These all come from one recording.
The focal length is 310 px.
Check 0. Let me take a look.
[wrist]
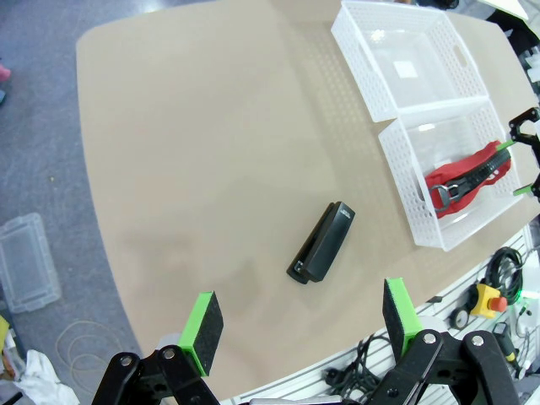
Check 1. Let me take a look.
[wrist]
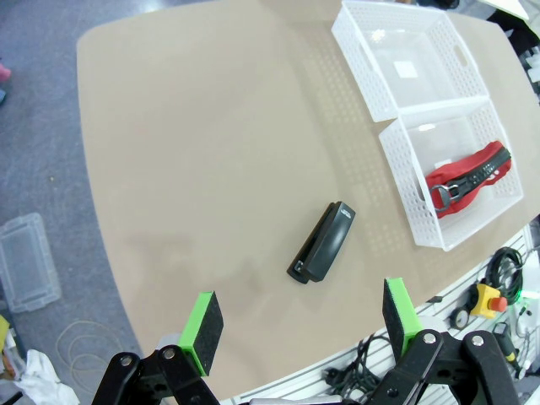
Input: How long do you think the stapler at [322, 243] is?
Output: The object referred to as the stapler at [322, 243] is roughly 12.0 centimeters long.
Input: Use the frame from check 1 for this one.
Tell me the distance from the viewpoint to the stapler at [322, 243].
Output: The stapler at [322, 243] lies at roughly 37.7 centimeters from the camera.
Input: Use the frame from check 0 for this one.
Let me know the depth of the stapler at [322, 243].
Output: The camera sees the stapler at [322, 243] at a depth of 37.7 centimeters.
